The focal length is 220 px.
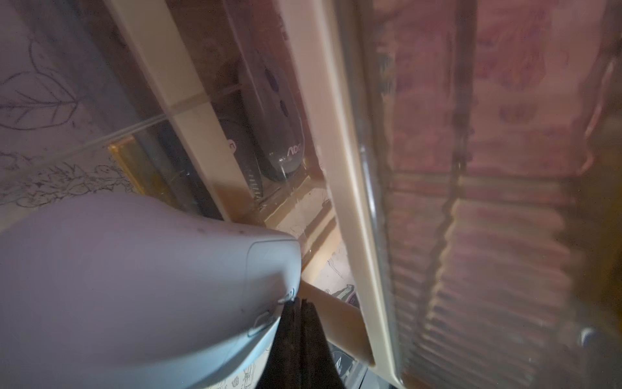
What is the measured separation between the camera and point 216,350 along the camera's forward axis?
0.076m

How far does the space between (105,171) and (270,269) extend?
129 mm

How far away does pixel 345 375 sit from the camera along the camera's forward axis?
0.430 meters

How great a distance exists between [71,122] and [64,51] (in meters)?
0.036

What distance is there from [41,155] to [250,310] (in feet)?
0.462

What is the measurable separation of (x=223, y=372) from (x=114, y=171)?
13.4 centimetres

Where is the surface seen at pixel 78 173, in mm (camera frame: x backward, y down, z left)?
(-130, -9, 133)

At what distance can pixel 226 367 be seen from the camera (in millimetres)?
82

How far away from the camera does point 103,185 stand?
0.139 meters

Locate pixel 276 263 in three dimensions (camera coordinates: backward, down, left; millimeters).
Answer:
(-93, 29, 10)

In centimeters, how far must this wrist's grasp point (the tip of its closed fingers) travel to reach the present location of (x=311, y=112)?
8.2

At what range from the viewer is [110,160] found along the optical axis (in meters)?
0.141

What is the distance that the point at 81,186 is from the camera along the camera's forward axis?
0.431 ft

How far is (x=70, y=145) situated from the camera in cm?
12.7

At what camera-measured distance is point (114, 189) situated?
143 millimetres

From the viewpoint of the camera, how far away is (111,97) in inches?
5.44

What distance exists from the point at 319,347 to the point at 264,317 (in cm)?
3.0

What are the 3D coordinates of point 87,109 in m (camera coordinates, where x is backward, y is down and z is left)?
(-0.131, -0.046, 0.128)

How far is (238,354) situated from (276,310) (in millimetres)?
20
